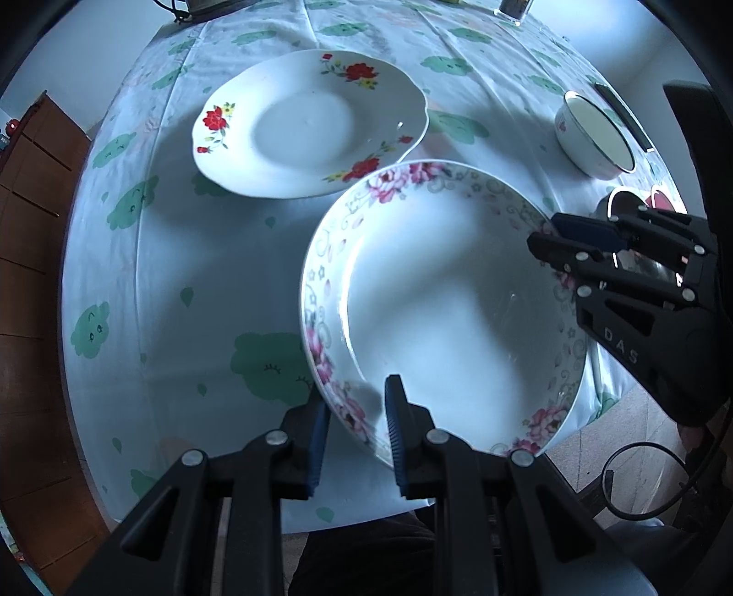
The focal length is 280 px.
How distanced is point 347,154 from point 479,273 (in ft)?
0.411

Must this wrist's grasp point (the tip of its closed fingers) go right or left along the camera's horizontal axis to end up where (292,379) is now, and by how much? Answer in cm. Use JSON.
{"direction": "left", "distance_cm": 4.0}

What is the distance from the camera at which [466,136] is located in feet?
0.623

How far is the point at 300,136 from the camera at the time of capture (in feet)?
0.608

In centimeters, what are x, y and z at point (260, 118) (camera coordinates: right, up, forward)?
(-8.3, 16.5, 18.5)

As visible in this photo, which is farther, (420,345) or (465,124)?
(465,124)

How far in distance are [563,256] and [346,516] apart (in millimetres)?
206

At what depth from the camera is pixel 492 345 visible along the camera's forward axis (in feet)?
0.511

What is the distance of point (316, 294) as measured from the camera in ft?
0.423

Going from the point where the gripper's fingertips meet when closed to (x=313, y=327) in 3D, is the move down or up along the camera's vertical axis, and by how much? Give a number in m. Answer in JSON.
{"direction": "up", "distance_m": 0.029}

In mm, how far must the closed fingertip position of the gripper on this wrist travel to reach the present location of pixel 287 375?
54

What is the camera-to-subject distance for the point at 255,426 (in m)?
0.158

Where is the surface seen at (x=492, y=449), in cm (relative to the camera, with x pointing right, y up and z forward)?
(7.5, -7.6, 13.1)

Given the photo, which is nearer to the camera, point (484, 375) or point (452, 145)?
point (484, 375)

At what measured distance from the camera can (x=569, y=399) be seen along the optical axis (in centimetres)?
12.9

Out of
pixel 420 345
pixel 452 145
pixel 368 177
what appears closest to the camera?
pixel 368 177

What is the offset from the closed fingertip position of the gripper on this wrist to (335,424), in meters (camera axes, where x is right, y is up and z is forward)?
(-0.014, -0.032, 0.029)

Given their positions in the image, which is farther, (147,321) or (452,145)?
(452,145)

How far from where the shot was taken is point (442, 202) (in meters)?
0.154

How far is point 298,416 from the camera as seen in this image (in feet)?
0.300

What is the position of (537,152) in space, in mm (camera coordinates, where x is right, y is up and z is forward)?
(170, 153, 194)

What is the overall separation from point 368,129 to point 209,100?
0.138m

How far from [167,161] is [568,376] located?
1.161ft

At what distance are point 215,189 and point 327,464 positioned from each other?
0.686 ft

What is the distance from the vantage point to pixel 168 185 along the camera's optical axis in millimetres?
179

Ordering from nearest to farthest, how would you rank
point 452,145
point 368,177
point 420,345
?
point 368,177 < point 420,345 < point 452,145

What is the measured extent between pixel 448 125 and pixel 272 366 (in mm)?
231
